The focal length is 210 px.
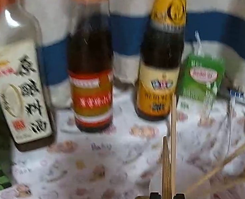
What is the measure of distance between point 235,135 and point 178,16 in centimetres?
35.2

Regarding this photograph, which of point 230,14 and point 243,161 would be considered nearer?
point 230,14

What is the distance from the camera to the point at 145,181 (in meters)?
0.397

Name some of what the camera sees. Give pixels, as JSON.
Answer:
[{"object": "white cup", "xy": [199, 194]}]

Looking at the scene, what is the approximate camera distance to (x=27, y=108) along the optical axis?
25.1 centimetres

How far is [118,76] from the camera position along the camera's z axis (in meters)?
0.335

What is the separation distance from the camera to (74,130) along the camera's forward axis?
0.324 metres

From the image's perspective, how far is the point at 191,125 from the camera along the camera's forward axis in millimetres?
354

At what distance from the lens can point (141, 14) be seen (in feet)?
0.875

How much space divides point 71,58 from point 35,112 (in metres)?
0.082

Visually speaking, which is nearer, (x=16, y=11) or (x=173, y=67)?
(x=16, y=11)

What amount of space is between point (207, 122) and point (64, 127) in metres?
0.261

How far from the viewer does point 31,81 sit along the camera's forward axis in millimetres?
235

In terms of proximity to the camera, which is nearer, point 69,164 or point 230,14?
point 69,164

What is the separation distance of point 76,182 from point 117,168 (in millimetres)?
77

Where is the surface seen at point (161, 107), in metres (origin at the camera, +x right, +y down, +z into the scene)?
(0.062, 0.013, 0.326)

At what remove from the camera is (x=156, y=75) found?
11.61 inches

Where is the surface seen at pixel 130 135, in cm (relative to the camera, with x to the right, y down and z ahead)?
(1.2, 5.6, 31.9)
